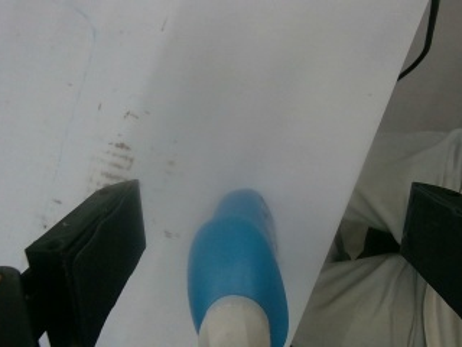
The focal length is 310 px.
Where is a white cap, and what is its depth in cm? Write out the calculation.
Position in the image: (236, 321)
Edge pixels: (202, 320), (267, 320)
Size in the image = 267 - 202 = 65 px
Physical size: about 3.0 cm
Distance = focal length * physical size / size in the image = 310 * 3.0 / 65 = 14.3 cm
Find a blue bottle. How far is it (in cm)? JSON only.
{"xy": [236, 285], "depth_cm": 15.9}
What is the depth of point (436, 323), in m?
0.405
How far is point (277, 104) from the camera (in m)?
0.315
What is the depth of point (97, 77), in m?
0.323
